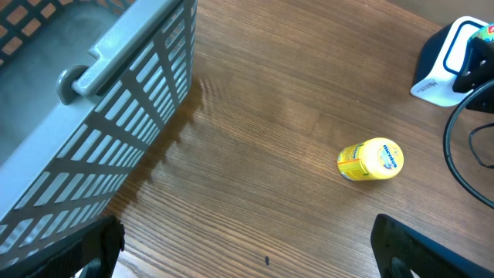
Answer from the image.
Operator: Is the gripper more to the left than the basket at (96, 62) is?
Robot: No.
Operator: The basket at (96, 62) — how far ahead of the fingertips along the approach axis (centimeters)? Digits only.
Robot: 5.2
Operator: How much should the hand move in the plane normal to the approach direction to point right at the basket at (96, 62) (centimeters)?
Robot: 7.1 left, 5.3 up
